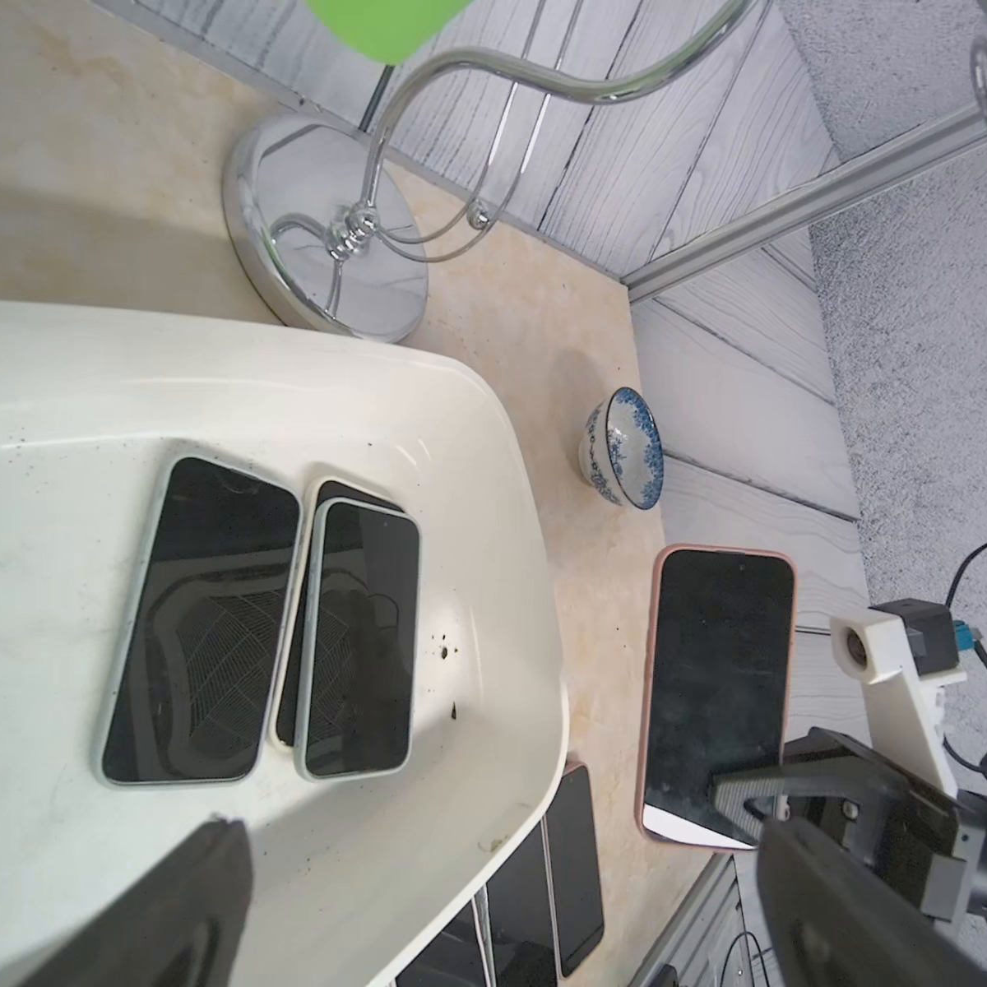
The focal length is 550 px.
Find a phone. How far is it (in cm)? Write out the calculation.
Pixel: (718, 663)
Edge pixels: (645, 691), (786, 704)
Size in pixels = √((786 − 645)² + (704 − 691)²) = 142 px
True size ≈ 6.4 cm
Distance = focal length × true size ÷ size in pixels = 550 × 6.4 ÷ 142 = 24.8 cm
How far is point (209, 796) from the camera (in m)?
0.28
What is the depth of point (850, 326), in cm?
64.9
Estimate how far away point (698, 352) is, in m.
0.72
